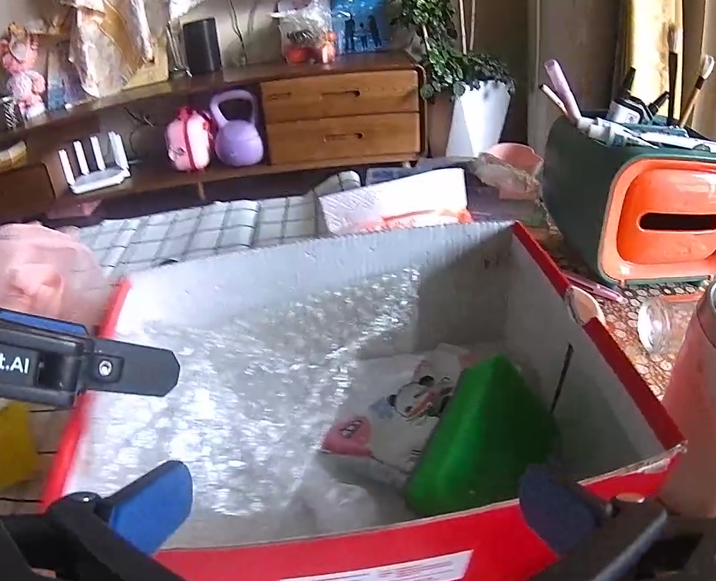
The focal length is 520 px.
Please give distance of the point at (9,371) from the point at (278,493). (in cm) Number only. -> 17.1
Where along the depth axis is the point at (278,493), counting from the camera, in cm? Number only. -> 25.9
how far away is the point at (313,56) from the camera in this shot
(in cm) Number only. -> 162.8
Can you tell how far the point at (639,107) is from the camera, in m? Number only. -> 0.431
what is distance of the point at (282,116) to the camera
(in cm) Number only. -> 160.3
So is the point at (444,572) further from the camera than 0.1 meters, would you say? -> Yes
